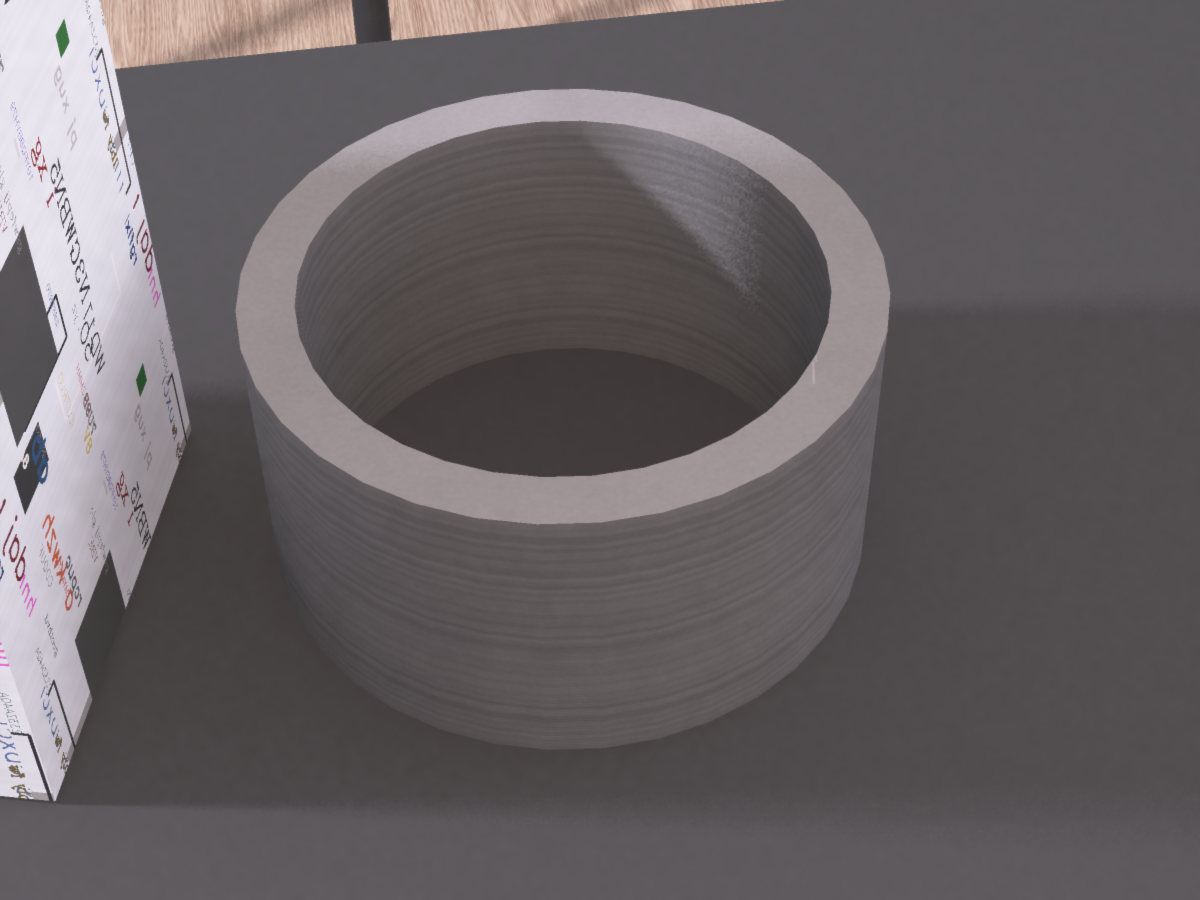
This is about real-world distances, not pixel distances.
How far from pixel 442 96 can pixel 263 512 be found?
0.11 meters

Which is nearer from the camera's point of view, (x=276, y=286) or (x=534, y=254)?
(x=276, y=286)

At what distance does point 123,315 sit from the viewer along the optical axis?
1.011ft

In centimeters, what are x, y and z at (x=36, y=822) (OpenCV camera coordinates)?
(-7.9, 5.2, 29.5)

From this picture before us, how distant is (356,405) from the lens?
34.0 cm

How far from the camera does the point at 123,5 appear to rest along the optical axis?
1798 millimetres

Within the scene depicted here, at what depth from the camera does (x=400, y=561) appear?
0.922ft

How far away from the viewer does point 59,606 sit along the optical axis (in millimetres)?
291

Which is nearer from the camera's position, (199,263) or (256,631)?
(256,631)

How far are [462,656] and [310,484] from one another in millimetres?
32

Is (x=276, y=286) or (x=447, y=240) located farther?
(x=447, y=240)

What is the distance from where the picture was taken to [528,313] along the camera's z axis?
354 millimetres

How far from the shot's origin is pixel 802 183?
0.32 m

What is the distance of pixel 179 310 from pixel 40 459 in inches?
3.66

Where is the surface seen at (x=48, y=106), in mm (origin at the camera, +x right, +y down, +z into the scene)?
(-71, -44, 272)

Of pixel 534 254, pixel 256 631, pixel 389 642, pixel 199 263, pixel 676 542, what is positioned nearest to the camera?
pixel 676 542

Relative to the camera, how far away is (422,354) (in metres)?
0.35

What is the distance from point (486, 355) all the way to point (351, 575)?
0.08 m

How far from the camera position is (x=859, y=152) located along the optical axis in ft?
1.30

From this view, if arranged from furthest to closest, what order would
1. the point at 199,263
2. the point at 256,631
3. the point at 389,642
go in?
the point at 199,263
the point at 256,631
the point at 389,642

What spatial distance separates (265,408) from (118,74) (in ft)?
0.51

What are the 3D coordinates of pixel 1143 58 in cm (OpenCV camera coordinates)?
(10.7, -7.7, 41.8)
